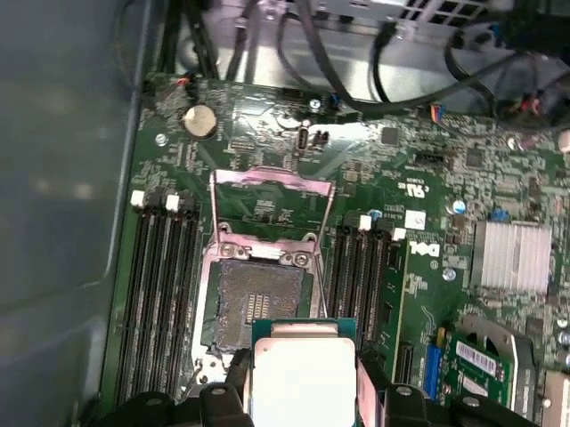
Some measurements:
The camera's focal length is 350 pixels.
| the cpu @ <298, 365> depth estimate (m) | 0.143 |
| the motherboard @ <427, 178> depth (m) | 0.232 |
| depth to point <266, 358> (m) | 0.145 |
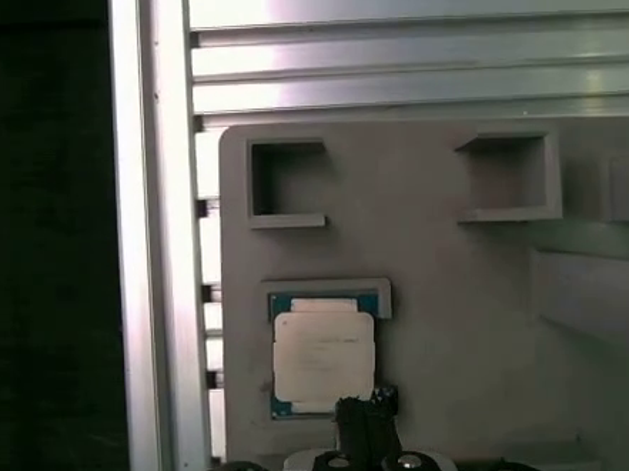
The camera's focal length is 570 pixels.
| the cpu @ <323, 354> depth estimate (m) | 0.246 |
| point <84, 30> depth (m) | 1.092 |
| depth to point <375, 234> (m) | 0.260 |
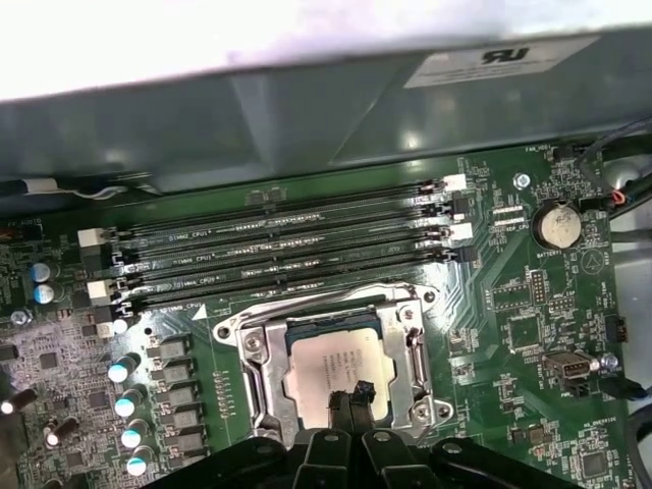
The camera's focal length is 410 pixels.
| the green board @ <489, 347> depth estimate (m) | 0.194 |
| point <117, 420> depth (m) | 0.177 |
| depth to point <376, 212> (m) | 0.182 |
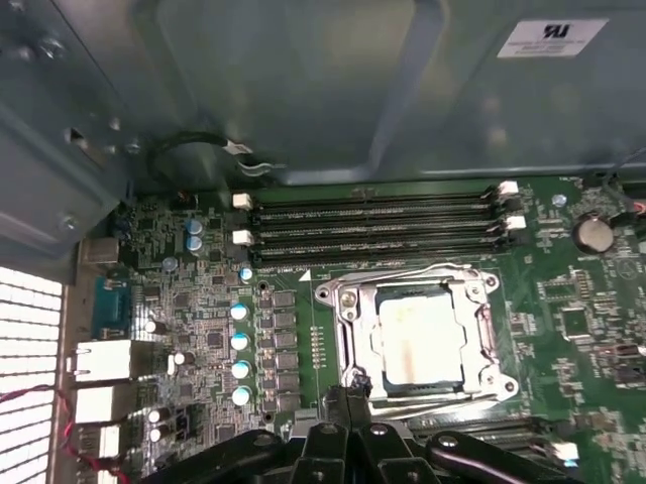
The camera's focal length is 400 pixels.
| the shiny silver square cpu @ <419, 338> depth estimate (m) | 0.208 |
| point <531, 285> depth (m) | 0.227 |
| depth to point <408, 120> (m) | 0.180 |
